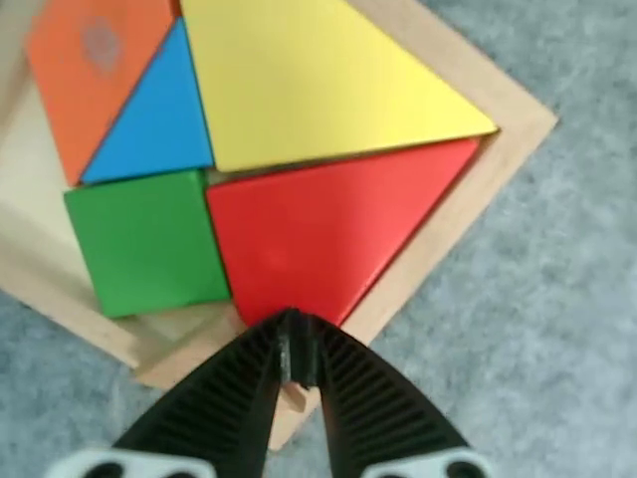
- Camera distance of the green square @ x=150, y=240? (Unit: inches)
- 4.6 in
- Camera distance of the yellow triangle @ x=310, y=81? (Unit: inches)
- 4.1 in
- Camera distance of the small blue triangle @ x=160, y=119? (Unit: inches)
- 4.2 in
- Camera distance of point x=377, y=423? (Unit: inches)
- 3.4 in
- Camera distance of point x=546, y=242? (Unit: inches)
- 4.9 in
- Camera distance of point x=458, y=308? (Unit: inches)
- 5.1 in
